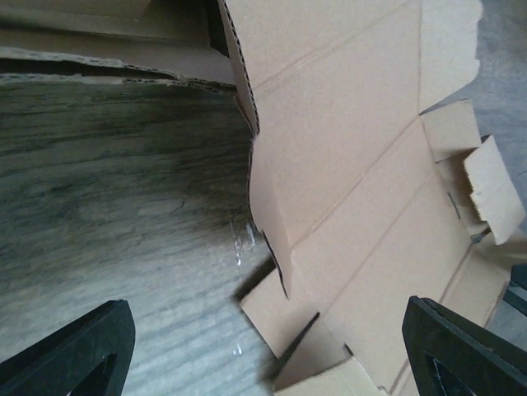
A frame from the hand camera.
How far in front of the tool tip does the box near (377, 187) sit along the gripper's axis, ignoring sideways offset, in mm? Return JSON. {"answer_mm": 155}
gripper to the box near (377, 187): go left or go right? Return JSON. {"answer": "right"}
